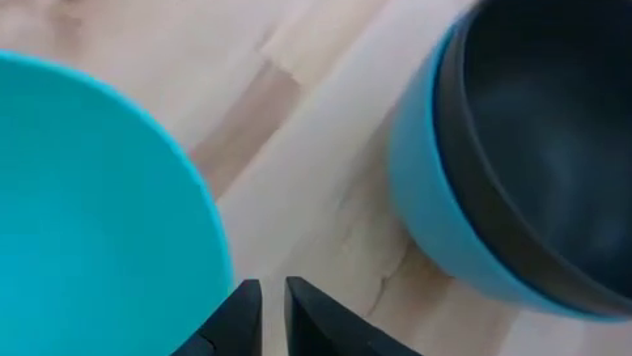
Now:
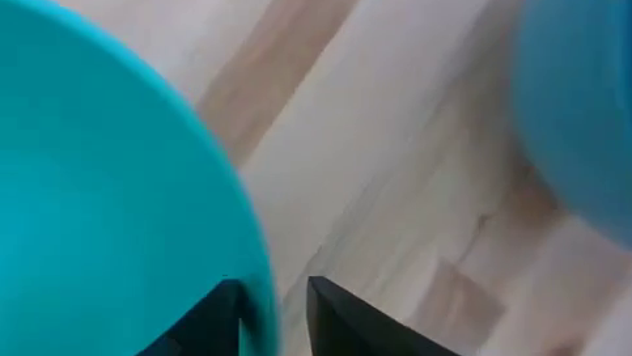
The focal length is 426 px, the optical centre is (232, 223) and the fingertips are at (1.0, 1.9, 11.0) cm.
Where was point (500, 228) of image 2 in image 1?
[399, 288]
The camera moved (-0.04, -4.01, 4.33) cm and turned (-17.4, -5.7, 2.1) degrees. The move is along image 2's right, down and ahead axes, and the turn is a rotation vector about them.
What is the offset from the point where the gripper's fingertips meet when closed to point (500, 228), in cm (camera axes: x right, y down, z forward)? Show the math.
Same point in image 1: (399, 288)
Lens distortion: small
Corrected for the turn = (399, 288) rotated by (17.4, 5.7, -2.1) degrees = (451, 150)
Shift in y = 150 - 228 = -78 px
Pixels from centre = 150 - 223 = -73 px
Depth = (focal length · move down - pixels from centre · move ahead) / shift = (426 · (-4.01) - (-73) · 4.33) / (-78) = (-1708.26 - (-316.09)) / (-78) = -1392.17 / (-78) = 17.8 cm
Right of the camera ≈ 11.4 cm
Down from the camera ≈ 0.2 cm
Offset = (right, down, depth) - fingertips = (11.4, 0.2, 17.8) - (1.0, 1.9, 11.0) = (10.4, -1.7, 6.8) cm
Between the fingers? no
